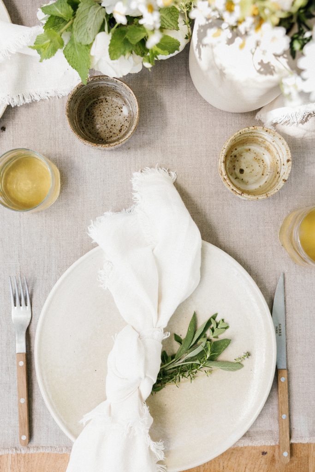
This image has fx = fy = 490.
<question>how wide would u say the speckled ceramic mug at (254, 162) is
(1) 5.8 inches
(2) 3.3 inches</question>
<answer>2</answer>
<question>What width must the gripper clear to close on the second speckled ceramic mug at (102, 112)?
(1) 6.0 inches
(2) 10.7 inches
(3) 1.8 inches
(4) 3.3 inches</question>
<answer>4</answer>
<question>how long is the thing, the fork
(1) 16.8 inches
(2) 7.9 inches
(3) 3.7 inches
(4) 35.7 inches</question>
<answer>2</answer>
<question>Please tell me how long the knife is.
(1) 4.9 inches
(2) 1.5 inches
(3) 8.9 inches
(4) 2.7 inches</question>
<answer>3</answer>
